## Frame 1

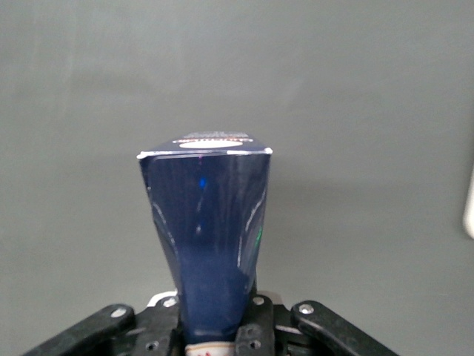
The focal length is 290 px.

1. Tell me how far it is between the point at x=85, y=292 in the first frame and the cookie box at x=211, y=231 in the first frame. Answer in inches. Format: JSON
{"answer_in": 14.7}
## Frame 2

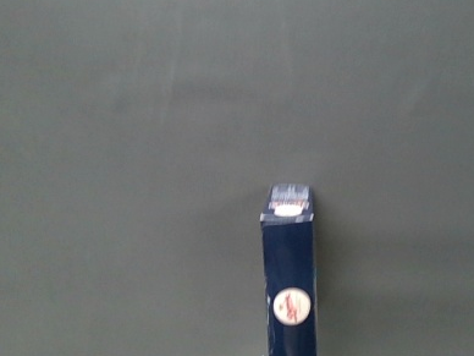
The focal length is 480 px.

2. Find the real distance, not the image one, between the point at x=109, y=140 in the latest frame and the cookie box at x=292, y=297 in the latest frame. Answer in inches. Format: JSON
{"answer_in": 10.1}
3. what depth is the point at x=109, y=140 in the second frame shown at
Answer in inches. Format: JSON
{"answer_in": 20.2}
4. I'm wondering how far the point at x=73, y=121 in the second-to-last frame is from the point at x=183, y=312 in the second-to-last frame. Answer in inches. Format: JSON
{"answer_in": 11.8}
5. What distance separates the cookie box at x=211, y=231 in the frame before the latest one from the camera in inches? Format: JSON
{"answer_in": 3.7}
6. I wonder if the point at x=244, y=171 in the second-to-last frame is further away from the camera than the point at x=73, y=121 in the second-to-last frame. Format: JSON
{"answer": false}
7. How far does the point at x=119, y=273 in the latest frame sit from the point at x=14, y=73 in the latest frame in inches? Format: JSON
{"answer_in": 9.2}
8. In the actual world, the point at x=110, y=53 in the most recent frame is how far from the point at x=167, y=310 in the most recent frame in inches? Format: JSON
{"answer_in": 11.1}
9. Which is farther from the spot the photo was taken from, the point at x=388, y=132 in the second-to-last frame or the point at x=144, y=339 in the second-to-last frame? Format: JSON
{"answer": "point at x=388, y=132 in the second-to-last frame"}
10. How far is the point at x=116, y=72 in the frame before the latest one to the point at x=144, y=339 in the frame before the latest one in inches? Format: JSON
{"answer_in": 11.9}
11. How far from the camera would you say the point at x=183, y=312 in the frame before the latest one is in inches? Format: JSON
{"answer_in": 4.1}
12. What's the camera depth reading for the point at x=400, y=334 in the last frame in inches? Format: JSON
{"answer_in": 20.2}
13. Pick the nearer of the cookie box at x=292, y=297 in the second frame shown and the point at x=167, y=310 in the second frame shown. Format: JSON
{"answer": "cookie box at x=292, y=297 in the second frame shown"}
